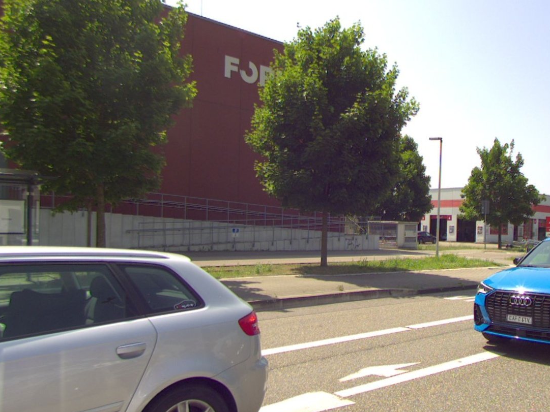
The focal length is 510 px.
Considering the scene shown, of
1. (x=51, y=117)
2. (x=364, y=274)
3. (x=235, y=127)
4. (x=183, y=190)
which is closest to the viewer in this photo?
(x=51, y=117)

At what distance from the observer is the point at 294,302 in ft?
35.7

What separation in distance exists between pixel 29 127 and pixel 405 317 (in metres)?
8.88

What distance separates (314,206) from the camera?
1647cm

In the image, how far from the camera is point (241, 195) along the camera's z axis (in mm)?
29255

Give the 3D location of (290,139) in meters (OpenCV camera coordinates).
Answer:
(0.53, -2.02, 16.21)

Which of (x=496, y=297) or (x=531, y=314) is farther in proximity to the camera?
(x=496, y=297)

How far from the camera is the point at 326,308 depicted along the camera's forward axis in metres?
10.5

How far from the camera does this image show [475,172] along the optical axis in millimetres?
39457

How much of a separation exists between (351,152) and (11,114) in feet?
34.8

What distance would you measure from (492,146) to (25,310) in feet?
132

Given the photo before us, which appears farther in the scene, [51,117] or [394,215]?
[394,215]

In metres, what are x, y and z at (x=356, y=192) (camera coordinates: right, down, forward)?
(2.65, -0.42, 16.16)

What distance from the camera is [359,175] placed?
53.4 ft

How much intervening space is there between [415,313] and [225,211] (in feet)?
65.4

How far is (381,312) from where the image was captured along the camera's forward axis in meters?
9.83

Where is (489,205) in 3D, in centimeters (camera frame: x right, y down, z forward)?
(1560, -6, 3552)

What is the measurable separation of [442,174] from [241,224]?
1070cm

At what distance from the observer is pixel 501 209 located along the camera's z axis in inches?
1501

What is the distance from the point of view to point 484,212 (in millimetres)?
39033

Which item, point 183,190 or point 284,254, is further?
point 183,190

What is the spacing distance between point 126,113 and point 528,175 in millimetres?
34726

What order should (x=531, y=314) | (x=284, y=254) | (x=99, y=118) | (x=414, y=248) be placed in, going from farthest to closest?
(x=414, y=248) → (x=284, y=254) → (x=99, y=118) → (x=531, y=314)
